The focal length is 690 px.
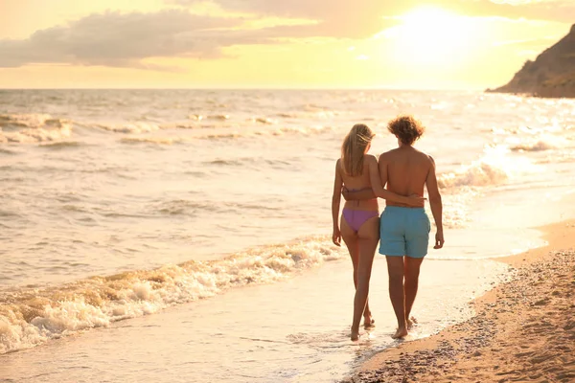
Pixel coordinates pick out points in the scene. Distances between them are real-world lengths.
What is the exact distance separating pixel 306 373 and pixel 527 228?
7.16 meters

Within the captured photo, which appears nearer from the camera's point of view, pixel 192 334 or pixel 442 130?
pixel 192 334

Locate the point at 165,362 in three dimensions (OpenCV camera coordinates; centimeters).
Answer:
(-98, 137, 555)

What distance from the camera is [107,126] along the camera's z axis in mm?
37500

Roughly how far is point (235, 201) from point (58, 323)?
7.86 meters

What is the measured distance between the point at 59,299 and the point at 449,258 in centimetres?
489

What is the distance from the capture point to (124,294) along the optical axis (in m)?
7.56

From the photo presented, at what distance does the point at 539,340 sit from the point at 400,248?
132 centimetres

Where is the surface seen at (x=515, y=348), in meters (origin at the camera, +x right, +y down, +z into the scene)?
(1.64, 1.13, 5.00)

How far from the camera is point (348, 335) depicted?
6059mm

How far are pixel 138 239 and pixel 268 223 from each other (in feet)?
8.01

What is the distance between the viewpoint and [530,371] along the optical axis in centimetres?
447

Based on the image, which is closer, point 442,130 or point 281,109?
point 442,130

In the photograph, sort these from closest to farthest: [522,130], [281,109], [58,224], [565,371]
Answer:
[565,371] < [58,224] < [522,130] < [281,109]

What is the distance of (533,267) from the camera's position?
26.3ft

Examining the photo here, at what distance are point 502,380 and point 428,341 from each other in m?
1.26

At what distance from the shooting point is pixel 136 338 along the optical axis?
6273 mm

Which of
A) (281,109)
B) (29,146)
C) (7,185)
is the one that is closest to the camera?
(7,185)

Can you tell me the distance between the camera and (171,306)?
7398mm

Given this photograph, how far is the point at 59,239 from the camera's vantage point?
34.9 feet

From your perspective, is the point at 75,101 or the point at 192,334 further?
the point at 75,101

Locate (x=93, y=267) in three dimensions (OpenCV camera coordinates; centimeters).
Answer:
(-252, 99, 898)

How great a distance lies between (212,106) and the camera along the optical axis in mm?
73625
